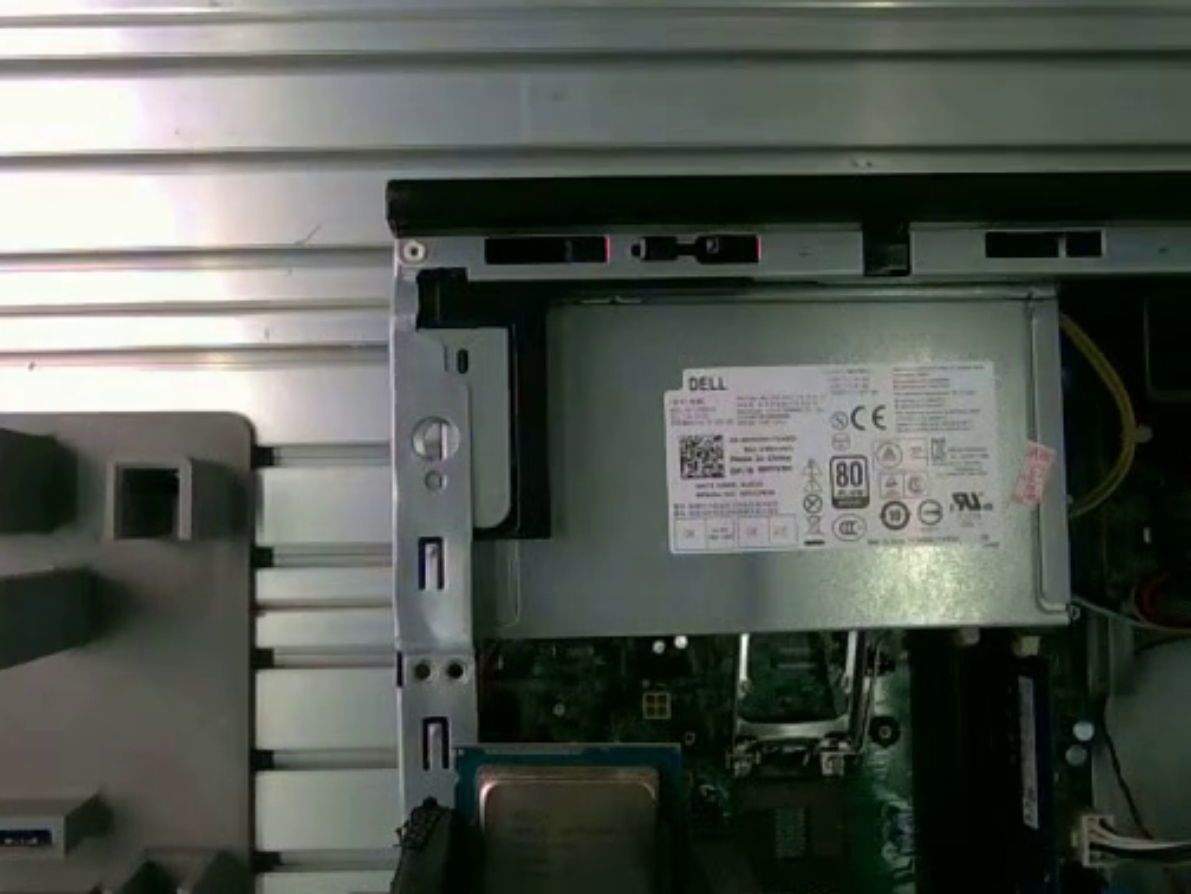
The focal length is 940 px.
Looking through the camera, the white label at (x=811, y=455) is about 22 cm away.
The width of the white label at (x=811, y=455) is 4 cm.
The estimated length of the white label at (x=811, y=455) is 8 cm.
